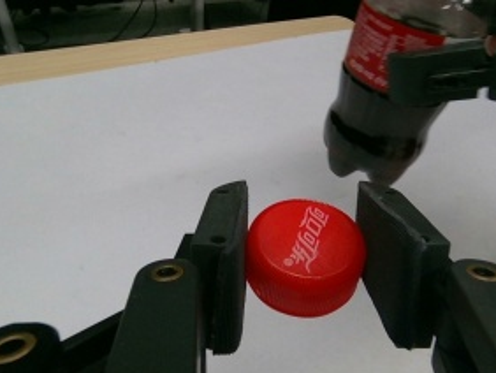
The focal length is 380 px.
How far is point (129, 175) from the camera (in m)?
0.295
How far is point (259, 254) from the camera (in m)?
0.096
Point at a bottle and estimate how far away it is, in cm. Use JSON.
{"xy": [375, 129], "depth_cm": 20.8}
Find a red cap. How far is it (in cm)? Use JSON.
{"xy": [305, 241], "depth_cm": 9.8}
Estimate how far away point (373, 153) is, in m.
0.217
